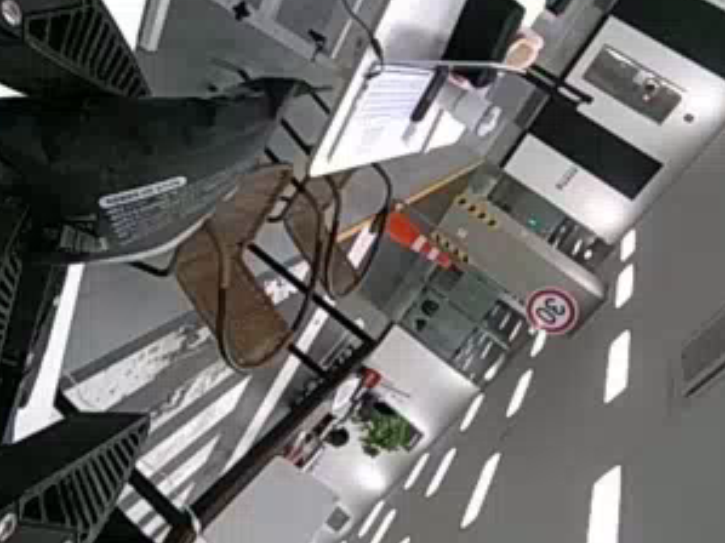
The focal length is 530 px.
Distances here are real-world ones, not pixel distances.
distance from the point at (377, 519) to the point at (100, 161) is roughly 30 ft
distance from the point at (503, 258) to the point at (103, 277) is roughly 20 ft
distance from the point at (1, 488) to the point at (401, 493) is roughly 29 ft
Along the camera's viewing axis, the point at (103, 277) is 7 ft out.
The point at (503, 258) and the point at (100, 161) differ in depth, and the closer of them is the point at (100, 161).
Measured from the camera, the point at (377, 519) is 27 ft away.
